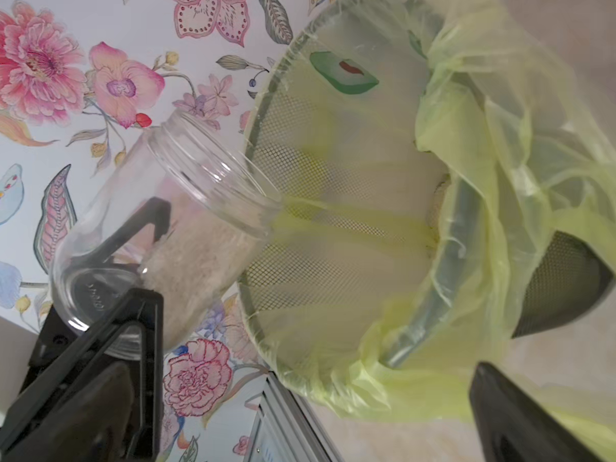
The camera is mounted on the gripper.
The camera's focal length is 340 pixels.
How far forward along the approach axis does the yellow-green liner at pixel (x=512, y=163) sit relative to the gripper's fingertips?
That'd be 6 centimetres.
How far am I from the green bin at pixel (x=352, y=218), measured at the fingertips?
The gap is 26 centimetres.
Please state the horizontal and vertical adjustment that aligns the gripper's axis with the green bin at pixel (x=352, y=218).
You'd move 5 centimetres to the right and 9 centimetres down.
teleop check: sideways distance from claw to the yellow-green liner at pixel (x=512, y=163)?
Approximately 8 centimetres to the right.
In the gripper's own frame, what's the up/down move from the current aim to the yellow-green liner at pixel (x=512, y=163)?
Should be 4 centimetres up.
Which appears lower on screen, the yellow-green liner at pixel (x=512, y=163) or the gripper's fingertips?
The gripper's fingertips are lower in the photo.
